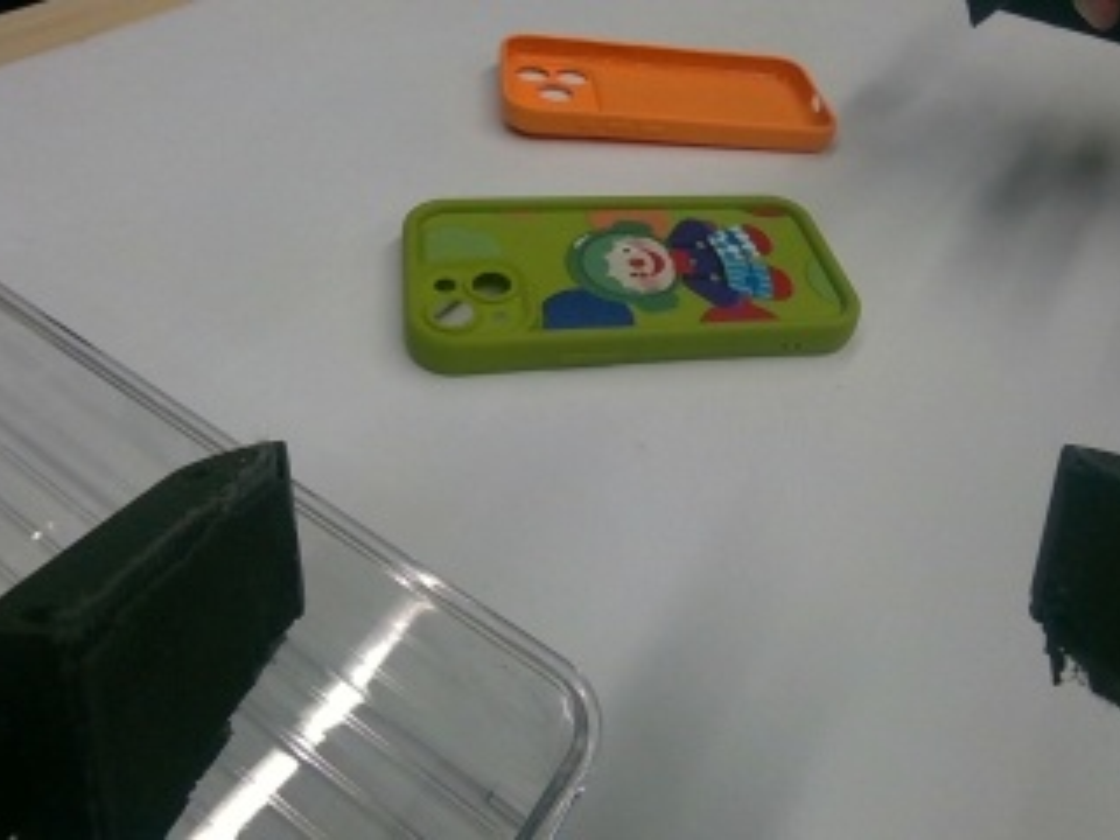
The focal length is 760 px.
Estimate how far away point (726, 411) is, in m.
0.237
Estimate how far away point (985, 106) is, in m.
0.398
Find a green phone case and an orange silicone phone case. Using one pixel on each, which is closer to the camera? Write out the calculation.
Green phone case: pixel (551, 281), depth ≈ 25.1 cm
Orange silicone phone case: pixel (586, 89), depth ≈ 35.8 cm
Comparison: 25.1 < 35.8
Closer to the camera: green phone case
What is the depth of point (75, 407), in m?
0.210
